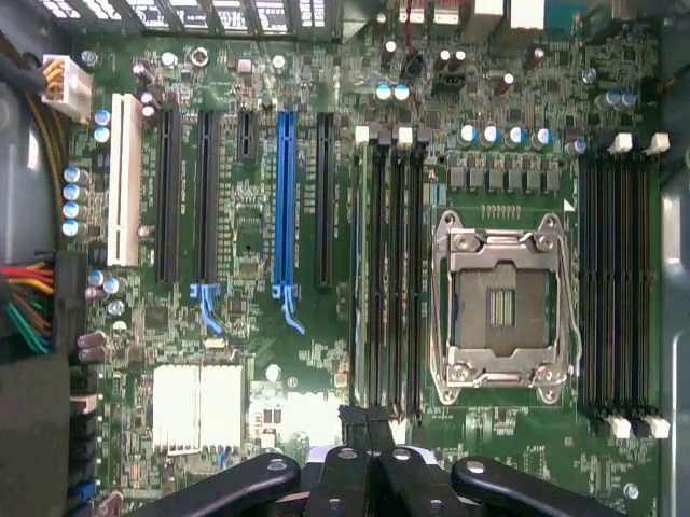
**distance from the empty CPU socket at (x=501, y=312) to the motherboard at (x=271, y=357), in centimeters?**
12.5

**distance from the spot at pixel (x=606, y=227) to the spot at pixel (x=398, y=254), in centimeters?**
11.5

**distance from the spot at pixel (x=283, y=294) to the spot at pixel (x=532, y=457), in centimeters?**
16.1

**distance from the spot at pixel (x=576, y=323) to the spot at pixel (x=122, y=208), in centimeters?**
24.4

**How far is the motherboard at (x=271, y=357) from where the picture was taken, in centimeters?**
22.4

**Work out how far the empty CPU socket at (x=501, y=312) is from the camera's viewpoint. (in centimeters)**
22.7

